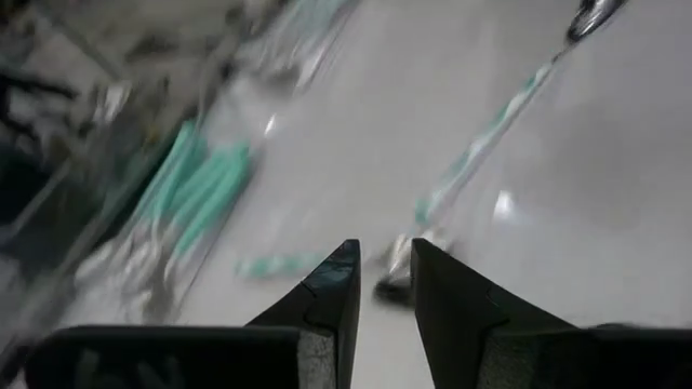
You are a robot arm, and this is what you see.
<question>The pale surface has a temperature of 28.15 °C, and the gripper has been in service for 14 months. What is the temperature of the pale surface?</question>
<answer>The temperature of the pale surface is 28.15 °C.</answer>
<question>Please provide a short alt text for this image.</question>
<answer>Dark gripper fingers are seen above a pale surface with blurred teal-and-white items.</answer>
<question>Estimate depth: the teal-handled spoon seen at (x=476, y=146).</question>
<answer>about 27.9 cm</answer>
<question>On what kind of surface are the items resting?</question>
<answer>A smooth, pale, slightly glossy surface</answer>
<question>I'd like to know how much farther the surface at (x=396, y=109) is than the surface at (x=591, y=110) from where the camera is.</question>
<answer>about 8.3 cm</answer>
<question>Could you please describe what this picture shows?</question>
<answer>The picture is a blurry view past two dark gripper fingers towards several teal-and-white handled items, some with shiny metallic ends, on a pale surface.</answer>
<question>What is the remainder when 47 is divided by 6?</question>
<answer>The remainder is 5.</answer>
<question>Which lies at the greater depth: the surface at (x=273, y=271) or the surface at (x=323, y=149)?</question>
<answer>the surface at (x=323, y=149)</answer>
